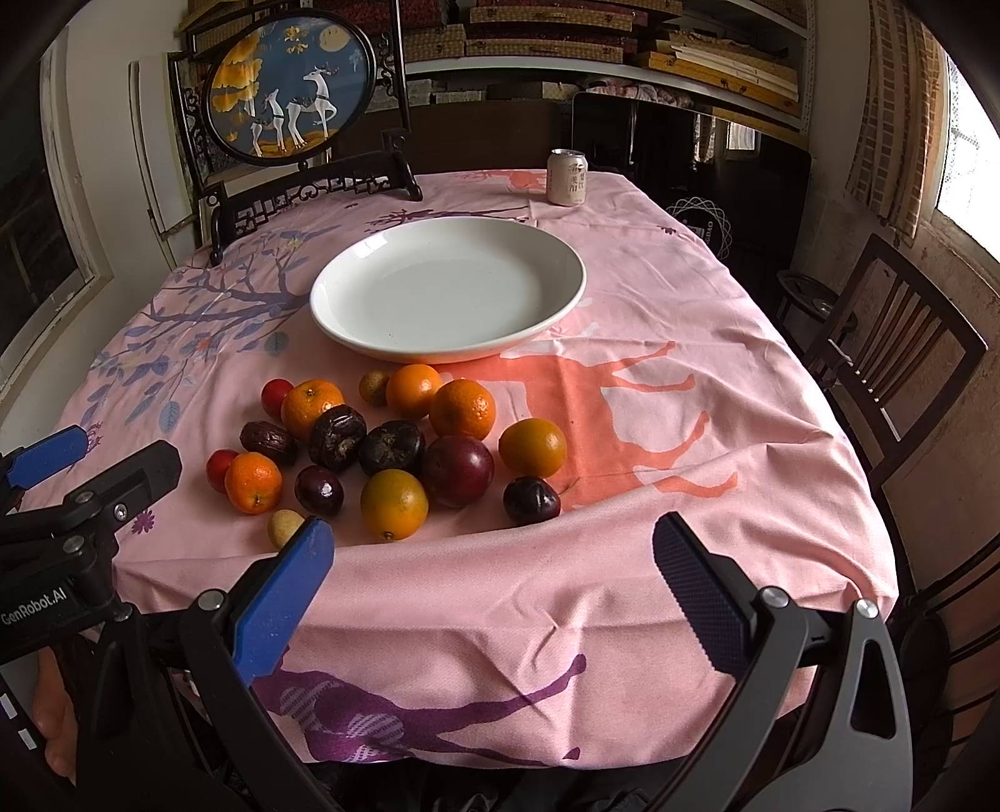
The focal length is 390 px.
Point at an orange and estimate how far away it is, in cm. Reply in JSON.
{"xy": [532, 446], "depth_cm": 21.0}
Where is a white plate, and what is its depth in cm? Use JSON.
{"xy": [445, 288], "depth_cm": 36.4}
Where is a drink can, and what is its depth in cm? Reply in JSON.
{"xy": [567, 165], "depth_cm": 50.5}
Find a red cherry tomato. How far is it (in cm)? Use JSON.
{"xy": [217, 466], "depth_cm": 20.2}
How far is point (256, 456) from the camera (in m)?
0.201
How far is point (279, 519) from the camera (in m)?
0.182
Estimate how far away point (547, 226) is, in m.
0.464
